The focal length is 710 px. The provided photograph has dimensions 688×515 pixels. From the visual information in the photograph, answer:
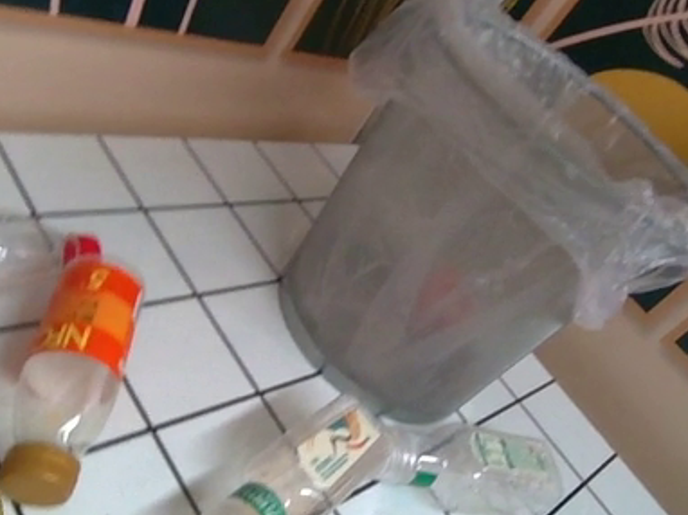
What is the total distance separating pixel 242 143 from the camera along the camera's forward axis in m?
0.80

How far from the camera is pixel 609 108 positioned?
64.2 cm

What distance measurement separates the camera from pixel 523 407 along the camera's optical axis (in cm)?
74.3

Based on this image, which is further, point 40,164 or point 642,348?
point 642,348

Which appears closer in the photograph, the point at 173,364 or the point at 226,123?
the point at 173,364

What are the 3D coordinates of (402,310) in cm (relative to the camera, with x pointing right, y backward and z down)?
(4.5, -55.4, 4.1)

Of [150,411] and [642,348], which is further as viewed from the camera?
[642,348]

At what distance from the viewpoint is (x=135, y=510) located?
434 mm

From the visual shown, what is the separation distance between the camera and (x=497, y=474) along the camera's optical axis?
0.56m

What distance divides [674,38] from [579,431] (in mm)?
437

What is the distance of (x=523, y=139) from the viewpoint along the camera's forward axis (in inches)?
17.34

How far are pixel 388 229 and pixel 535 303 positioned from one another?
121mm

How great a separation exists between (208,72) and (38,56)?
0.590 feet

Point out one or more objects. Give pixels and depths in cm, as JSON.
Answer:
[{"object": "orange-labelled bottle", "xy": [76, 348], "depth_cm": 42.1}, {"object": "bin", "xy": [460, 258], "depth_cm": 51.6}]

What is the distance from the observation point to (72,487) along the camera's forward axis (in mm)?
394

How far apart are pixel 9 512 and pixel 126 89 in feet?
1.32

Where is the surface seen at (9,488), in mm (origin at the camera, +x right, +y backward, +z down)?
(-179, -381, 124)

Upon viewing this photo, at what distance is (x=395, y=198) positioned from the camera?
21.05 inches
